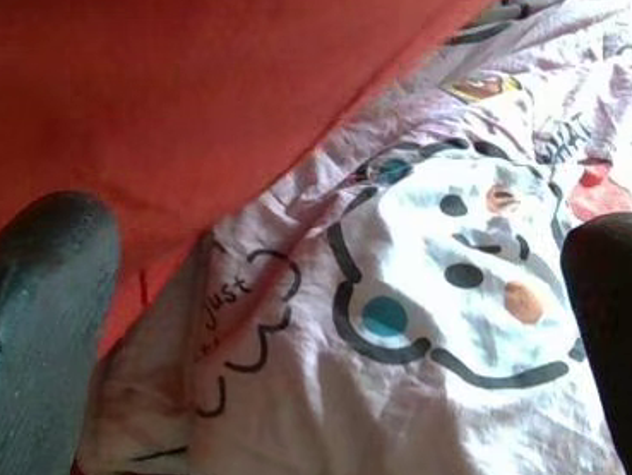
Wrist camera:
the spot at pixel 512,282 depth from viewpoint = 43.5 cm
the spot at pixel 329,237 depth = 44.4 cm
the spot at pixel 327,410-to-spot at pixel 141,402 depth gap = 7.7 cm
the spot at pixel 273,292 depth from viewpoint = 43.5 cm
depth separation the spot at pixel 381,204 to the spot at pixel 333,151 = 7.5 cm
